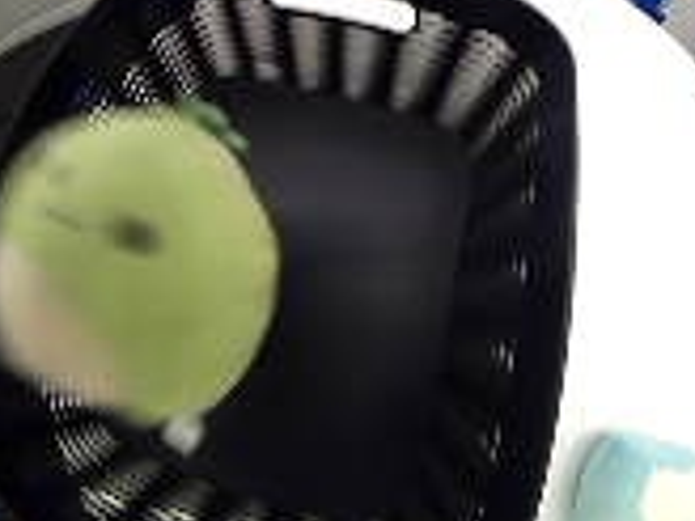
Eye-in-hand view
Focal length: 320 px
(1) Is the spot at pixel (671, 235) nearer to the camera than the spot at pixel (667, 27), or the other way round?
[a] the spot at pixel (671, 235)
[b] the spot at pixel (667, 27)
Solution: a
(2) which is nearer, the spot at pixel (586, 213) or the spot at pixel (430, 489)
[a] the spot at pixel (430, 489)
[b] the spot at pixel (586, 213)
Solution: a
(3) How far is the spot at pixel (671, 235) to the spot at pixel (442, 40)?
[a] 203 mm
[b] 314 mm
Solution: b
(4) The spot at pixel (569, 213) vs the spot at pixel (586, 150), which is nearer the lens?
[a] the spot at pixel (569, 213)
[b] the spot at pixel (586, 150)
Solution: a
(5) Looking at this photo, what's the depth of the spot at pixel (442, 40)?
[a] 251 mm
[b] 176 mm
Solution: b
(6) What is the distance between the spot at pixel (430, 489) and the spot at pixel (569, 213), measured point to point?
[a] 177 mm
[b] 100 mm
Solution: a
